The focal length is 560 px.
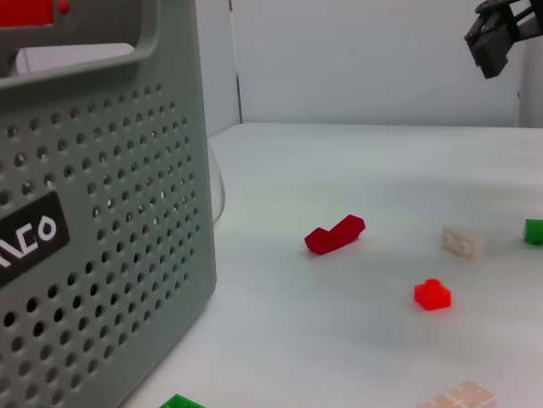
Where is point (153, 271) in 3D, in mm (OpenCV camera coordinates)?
(-58, 33, 272)

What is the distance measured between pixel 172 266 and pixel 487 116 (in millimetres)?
603

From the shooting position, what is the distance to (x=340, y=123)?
2.719 ft

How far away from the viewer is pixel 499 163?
58.5 cm

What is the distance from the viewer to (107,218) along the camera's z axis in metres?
0.24

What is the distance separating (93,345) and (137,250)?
0.154 feet

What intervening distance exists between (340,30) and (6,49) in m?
0.50

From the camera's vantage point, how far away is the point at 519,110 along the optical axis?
2.453 feet

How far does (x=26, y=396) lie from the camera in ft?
0.66

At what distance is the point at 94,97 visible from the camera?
0.23 meters

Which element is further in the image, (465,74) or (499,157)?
(465,74)

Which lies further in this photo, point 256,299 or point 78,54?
point 78,54

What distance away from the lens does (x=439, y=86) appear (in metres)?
0.77

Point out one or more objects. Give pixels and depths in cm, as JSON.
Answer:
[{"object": "bin wall", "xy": [85, 244], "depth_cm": 22.5}]

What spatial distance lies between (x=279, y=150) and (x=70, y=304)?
0.51m

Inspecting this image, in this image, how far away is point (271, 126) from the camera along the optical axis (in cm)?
84.3

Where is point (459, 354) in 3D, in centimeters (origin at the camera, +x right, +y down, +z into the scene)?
(9.6, 7.7, 29.0)

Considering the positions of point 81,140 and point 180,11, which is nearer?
point 81,140
